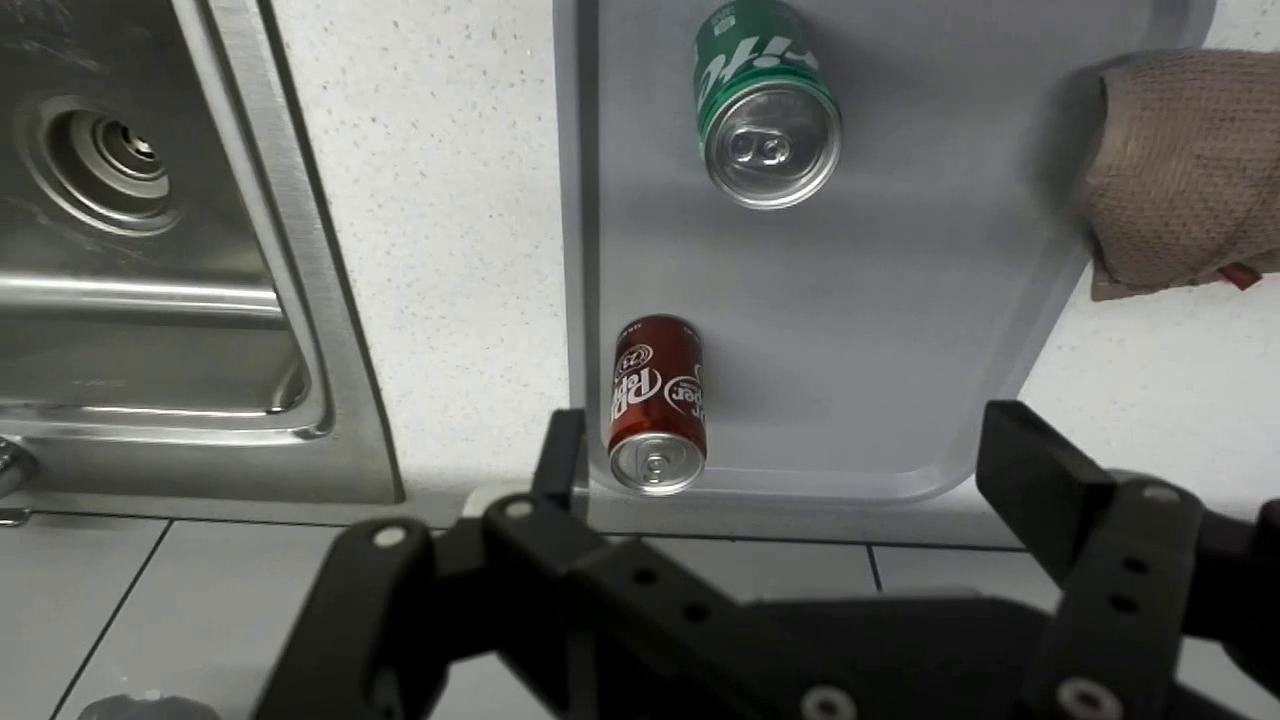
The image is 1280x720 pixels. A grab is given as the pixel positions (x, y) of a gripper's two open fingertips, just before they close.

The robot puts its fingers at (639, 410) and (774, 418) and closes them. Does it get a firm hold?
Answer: No

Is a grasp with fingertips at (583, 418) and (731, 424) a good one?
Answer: Yes

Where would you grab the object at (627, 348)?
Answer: [[594, 421], [720, 423]]

